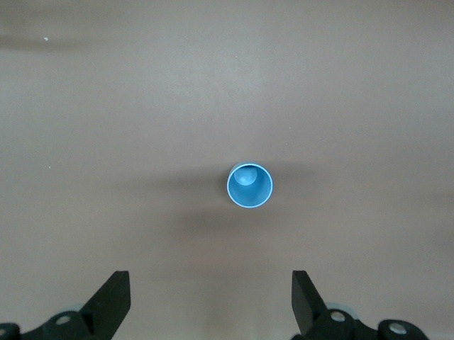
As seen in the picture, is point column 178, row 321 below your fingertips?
yes
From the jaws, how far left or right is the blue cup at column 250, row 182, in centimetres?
right 5.3 centimetres
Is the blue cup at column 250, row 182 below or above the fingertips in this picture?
above
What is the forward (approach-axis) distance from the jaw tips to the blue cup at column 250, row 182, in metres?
0.410 metres
